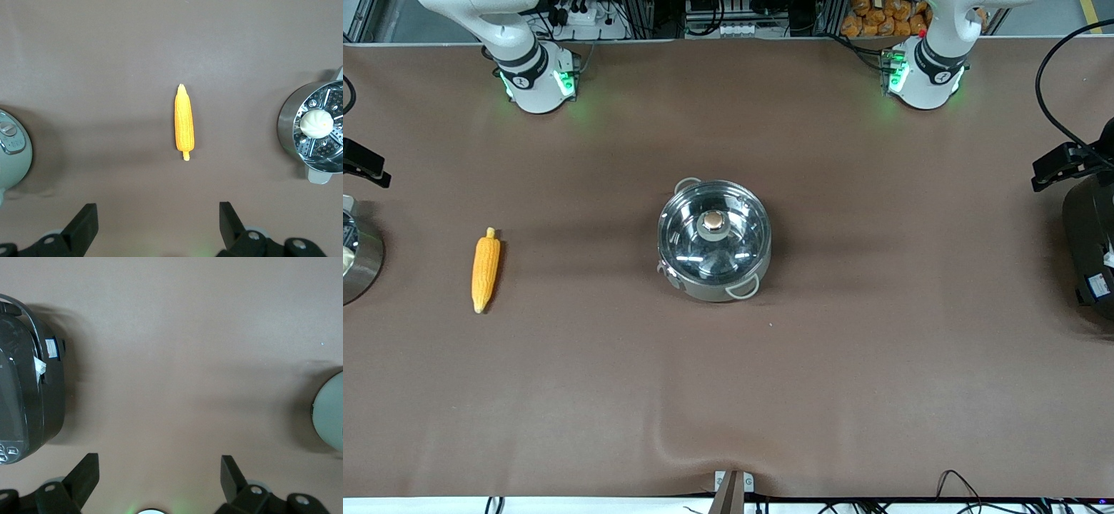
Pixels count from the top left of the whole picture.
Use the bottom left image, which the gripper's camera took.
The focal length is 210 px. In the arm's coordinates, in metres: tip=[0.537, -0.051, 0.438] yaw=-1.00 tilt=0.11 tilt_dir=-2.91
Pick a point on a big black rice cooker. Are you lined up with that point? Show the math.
Big black rice cooker: pixel (27, 401)
Going straight down, the gripper lands at: (175, 380)
Error right in the image ≈ -0.319 m
Error up in the image ≈ -0.017 m
Image right, in the arm's axes = (cos(yaw), sin(yaw)) = (cos(-1.00), sin(-1.00)) = (0.540, -0.841)
Image up, in the arm's axes = (-sin(yaw), cos(yaw)) = (0.841, 0.540)
Move = error right × image right + error up × image up = -0.319 × (0.540, -0.841) + (-0.017) × (0.841, 0.540) = (-0.187, 0.259) m
New position = tip + move = (0.537, -0.051) + (-0.187, 0.259) = (0.350, 0.208) m
Length of the move = √((-0.187)² + 0.259²) = 0.319 m
Lined up (within 0.02 m)? 0.319 ≥ 0.02, so no
